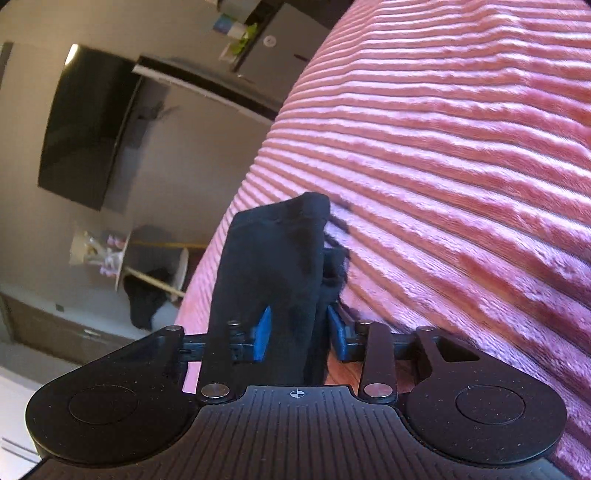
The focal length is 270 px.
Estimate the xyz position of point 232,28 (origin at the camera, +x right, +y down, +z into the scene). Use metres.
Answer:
(-0.312, -1.085, 1.026)

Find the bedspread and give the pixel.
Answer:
(462, 166)

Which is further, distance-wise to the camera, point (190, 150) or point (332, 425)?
point (190, 150)

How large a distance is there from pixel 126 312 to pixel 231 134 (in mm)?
1910

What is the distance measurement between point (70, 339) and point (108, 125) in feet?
8.174

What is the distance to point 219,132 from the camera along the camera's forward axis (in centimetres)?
157.9

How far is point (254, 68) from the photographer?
104.7cm

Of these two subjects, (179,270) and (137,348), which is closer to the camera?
(137,348)

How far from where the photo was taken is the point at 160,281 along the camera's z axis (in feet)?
6.160

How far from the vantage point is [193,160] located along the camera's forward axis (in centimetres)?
165.0

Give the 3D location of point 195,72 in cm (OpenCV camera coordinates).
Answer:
(-51.9, -92.4, 117.6)

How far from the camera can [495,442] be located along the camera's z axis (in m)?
0.035

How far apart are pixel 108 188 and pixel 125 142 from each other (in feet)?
1.193

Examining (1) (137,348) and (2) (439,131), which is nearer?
(1) (137,348)

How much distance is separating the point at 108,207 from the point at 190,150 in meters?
0.748

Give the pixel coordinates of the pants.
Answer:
[273,266]

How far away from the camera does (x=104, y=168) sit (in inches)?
56.35

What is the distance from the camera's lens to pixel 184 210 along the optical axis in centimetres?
184.2

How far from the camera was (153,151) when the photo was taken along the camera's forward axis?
1535 millimetres
